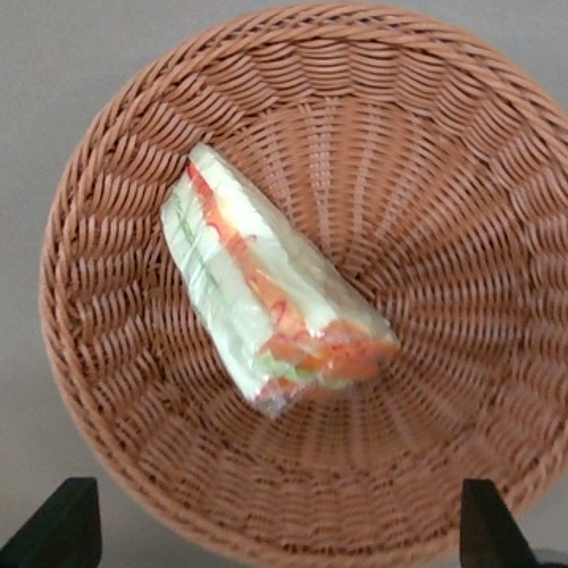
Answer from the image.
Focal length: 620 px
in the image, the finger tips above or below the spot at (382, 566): above
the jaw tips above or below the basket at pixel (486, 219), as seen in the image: below
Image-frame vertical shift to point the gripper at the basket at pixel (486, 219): up
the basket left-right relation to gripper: right
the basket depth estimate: 33.2 cm
